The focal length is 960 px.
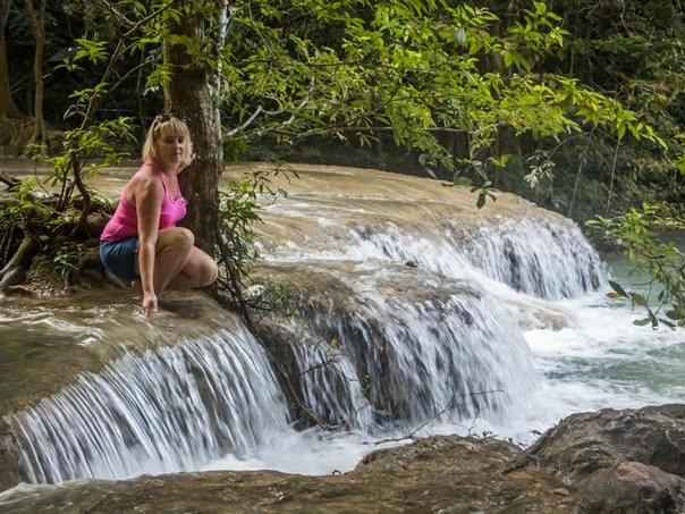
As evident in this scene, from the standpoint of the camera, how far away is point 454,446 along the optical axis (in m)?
4.23

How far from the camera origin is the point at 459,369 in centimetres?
710

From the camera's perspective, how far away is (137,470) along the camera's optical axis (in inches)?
176

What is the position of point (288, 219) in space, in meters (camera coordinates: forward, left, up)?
(9.45, 0.53, 0.37)

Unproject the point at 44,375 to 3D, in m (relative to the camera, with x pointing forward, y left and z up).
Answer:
(4.43, 1.37, -0.54)

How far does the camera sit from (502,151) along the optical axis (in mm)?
18510

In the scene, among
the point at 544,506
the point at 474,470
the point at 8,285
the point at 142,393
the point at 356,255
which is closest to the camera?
the point at 544,506

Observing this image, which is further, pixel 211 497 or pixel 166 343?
pixel 166 343

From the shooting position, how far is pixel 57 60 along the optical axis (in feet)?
62.9

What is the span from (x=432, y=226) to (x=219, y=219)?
16.7 ft

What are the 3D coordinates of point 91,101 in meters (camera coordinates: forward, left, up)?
(5.96, 1.56, 0.96)

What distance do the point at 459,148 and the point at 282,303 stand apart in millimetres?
13777

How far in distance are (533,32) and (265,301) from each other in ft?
7.81

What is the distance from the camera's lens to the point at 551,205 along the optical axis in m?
18.6

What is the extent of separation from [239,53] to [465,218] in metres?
4.97

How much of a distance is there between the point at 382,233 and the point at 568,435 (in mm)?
6190

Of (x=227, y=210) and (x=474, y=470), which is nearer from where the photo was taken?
(x=474, y=470)

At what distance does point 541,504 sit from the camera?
317 cm

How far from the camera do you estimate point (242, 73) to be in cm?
654

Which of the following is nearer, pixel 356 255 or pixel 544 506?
pixel 544 506

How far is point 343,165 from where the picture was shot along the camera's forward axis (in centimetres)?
1925

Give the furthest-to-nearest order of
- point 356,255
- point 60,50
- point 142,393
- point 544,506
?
point 60,50 > point 356,255 > point 142,393 > point 544,506

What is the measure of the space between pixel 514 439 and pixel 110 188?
5609 millimetres
